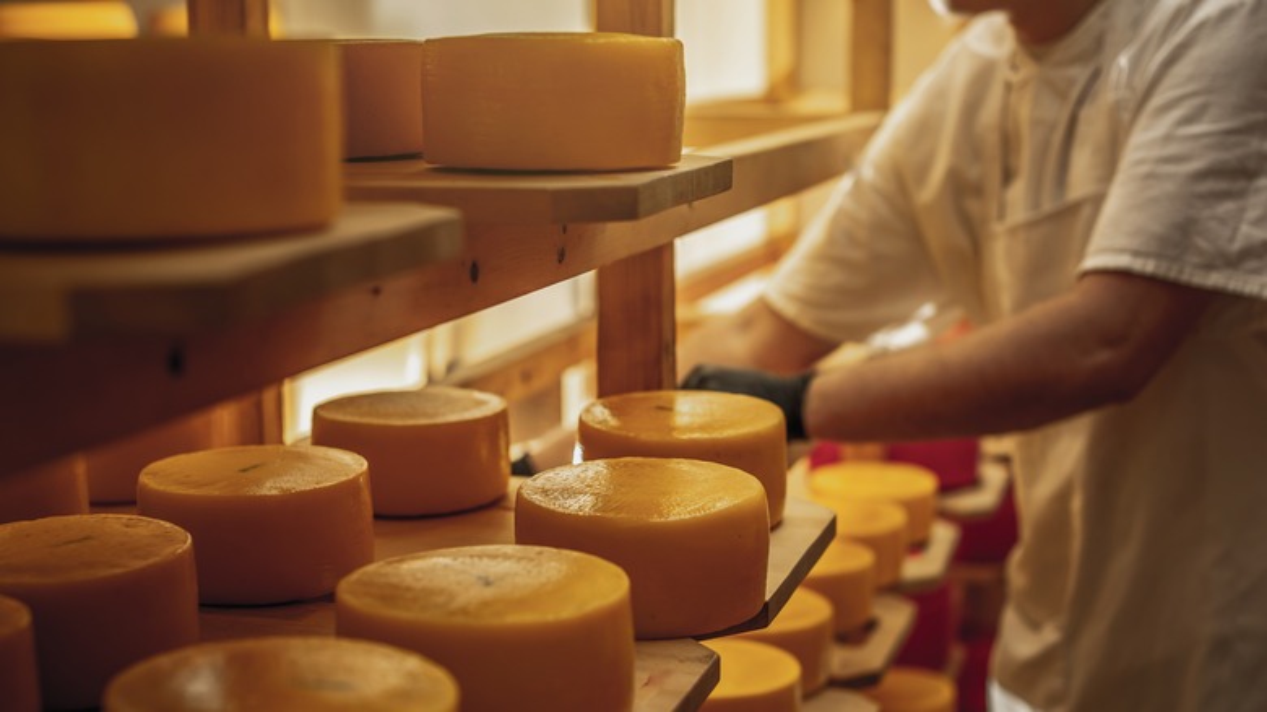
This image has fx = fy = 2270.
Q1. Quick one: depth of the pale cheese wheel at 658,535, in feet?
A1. Around 5.2 ft

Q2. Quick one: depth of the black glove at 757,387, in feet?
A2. Around 7.6 ft

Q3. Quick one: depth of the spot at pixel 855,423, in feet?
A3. Around 7.8 ft

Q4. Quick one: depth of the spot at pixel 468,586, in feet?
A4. Around 4.8 ft

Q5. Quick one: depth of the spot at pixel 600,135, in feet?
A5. Around 5.0 ft

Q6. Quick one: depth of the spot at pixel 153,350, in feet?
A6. Around 3.9 ft

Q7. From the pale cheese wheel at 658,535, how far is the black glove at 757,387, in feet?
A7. Around 2.4 ft

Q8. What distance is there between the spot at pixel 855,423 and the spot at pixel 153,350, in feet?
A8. Around 4.2 ft

